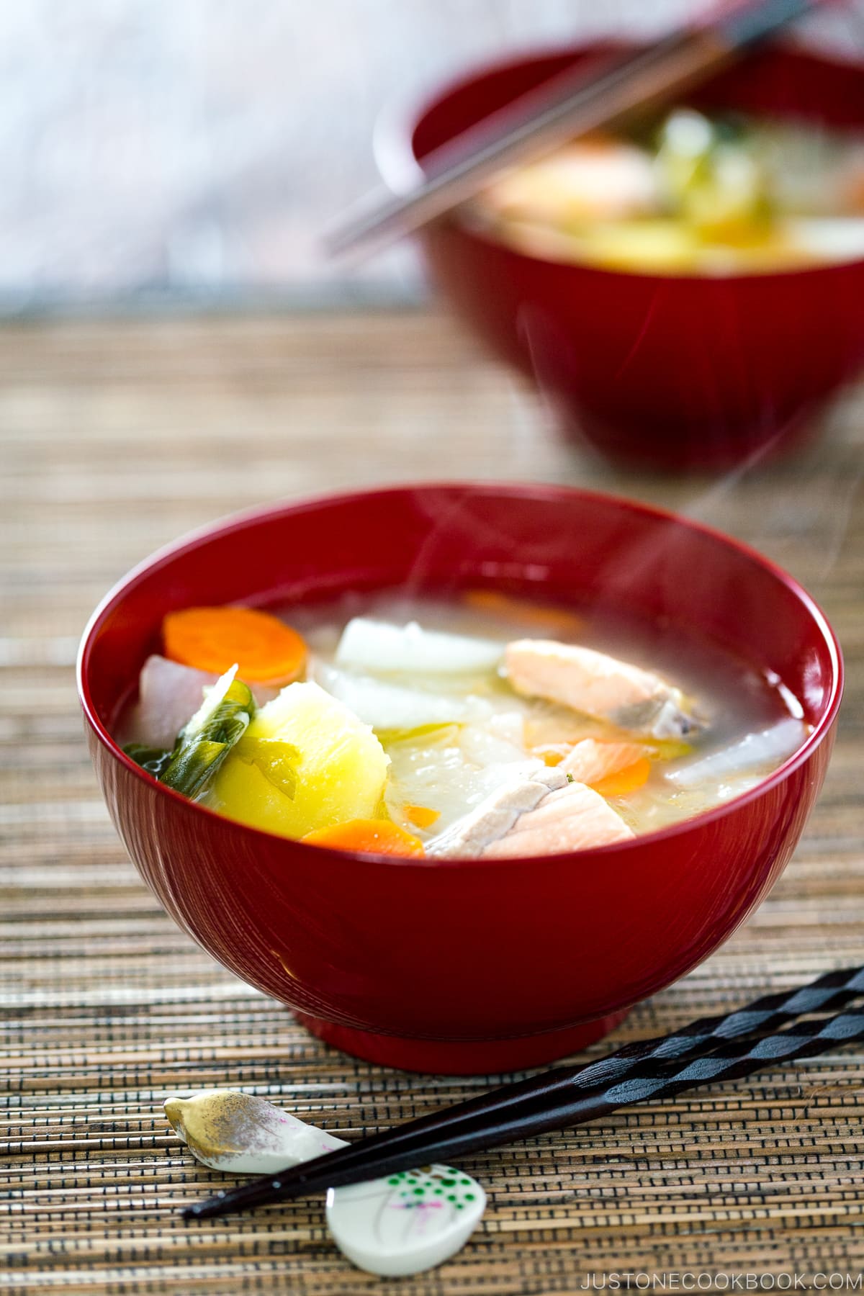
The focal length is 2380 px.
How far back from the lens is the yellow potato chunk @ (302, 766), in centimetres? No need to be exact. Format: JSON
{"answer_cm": 36}
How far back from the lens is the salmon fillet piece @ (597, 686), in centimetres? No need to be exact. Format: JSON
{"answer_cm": 40}
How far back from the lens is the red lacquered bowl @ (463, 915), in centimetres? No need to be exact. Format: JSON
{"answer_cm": 33}
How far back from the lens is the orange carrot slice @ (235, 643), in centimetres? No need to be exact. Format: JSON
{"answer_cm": 41}
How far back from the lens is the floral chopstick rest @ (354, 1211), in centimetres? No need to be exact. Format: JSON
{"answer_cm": 34}
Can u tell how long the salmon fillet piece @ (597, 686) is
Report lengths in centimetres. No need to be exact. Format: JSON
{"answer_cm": 3}
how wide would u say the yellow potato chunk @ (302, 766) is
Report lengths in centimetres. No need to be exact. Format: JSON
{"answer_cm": 3}
